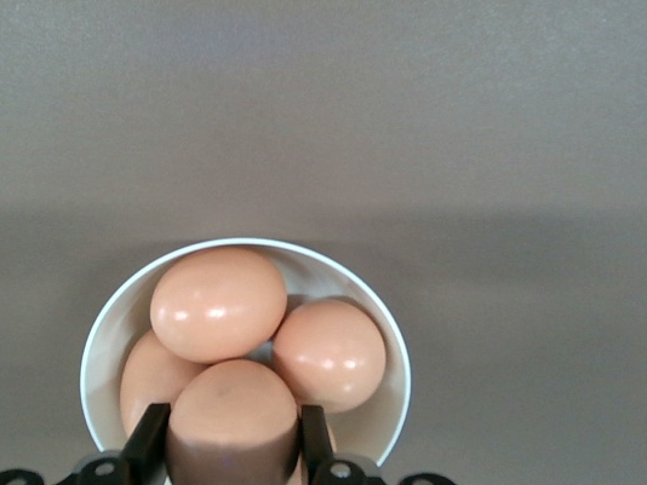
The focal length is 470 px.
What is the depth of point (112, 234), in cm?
19.7
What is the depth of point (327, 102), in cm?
18.3
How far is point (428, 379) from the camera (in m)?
0.22
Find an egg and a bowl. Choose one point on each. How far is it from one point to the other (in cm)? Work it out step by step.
Egg: pixel (328, 344), depth ≈ 16.4 cm
Bowl: pixel (368, 428), depth ≈ 18.2 cm
Gap in the image plane ≈ 4.1 cm
Depth gap = 18.2 - 16.4 = 1.8 cm
Straight-line distance = √(gap in the image plane² + depth gap²) = √(4.1² + 1.8²) = 4.5 cm
